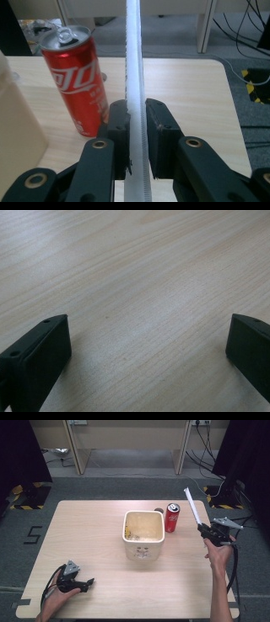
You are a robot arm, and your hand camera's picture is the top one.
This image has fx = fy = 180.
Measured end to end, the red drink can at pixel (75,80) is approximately 12.4 centimeters.
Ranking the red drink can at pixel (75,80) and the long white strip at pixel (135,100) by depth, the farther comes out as the red drink can.
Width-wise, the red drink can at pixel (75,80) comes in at 5.2 centimeters.
